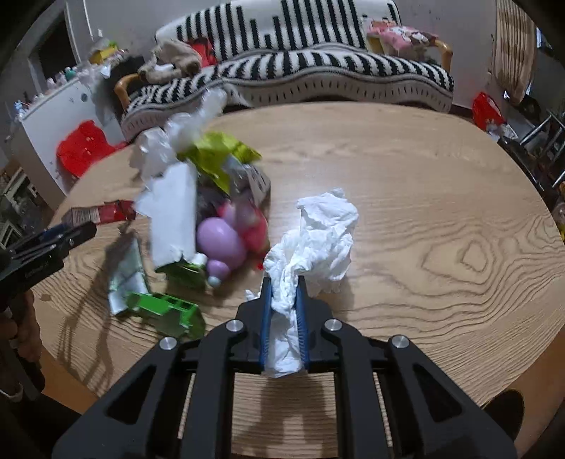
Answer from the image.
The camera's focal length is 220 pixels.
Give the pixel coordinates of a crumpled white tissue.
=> (318, 230)
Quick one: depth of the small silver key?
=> can't see any small silver key
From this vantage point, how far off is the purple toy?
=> 175 mm
